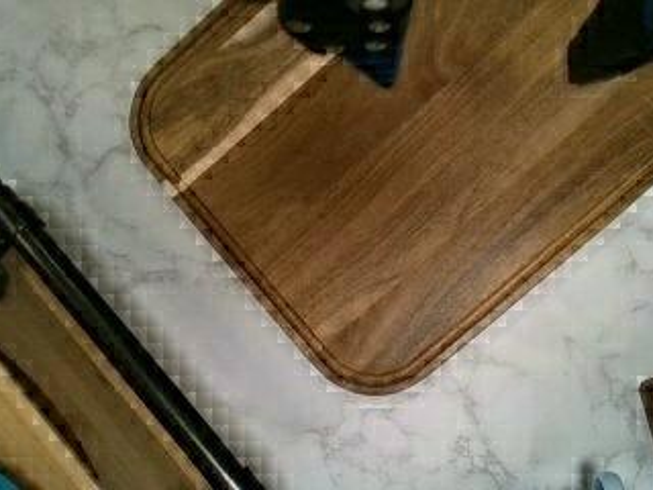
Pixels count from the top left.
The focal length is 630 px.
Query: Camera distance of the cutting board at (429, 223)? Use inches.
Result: 17.8 in.
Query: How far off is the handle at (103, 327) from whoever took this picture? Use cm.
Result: 40.1 cm.
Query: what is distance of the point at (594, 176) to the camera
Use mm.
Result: 440 mm.
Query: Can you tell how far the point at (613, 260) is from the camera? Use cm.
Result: 44.8 cm.
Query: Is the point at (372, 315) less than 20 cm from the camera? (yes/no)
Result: No.
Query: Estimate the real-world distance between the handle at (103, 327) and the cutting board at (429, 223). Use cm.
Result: 22.9 cm.
